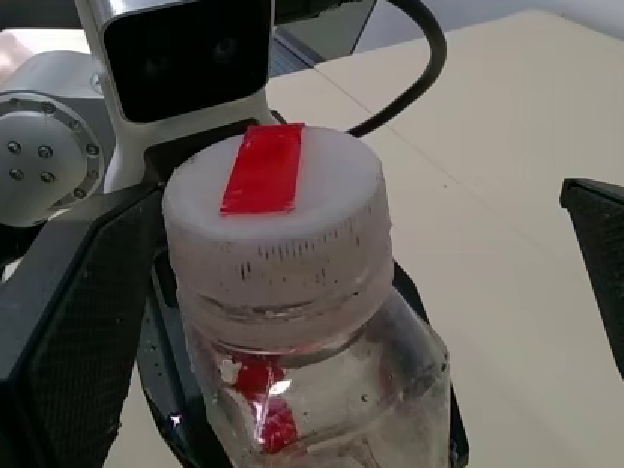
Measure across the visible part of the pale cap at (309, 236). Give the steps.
Physical size ≈ 3.7 cm
Edge pixels: (170, 253), (388, 227)
Size in pixels = √((388 - 170)² + (253 - 227)²) = 220 px
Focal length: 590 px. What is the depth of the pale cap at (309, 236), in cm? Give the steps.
Depth = focal length · physical size / size in pixels = 590 · 3.7 / 220 = 9.9 cm
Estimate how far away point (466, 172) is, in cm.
54.6
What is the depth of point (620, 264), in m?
0.086
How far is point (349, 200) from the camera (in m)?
0.093
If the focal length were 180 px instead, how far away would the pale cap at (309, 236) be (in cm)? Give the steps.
Depth = focal length · physical size / size in pixels = 180 · 3.7 / 220 = 3.0 cm
